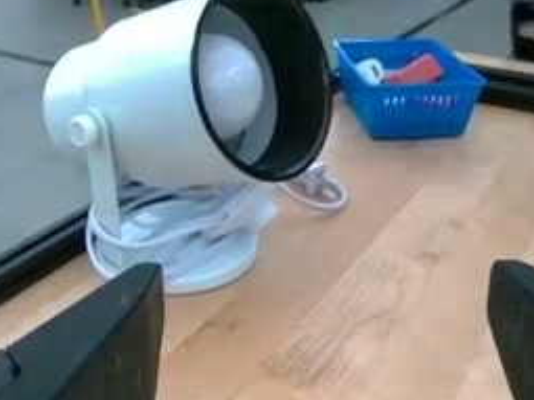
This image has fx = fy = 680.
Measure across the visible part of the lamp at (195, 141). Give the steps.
Real size ≈ 14.5 cm
Edge pixels: (88, 178), (330, 97)
Size in the image = √((330 - 88)² + (178 - 97)²) = 255 px
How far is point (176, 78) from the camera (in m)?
0.323
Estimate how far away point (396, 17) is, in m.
3.943
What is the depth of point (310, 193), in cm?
53.0
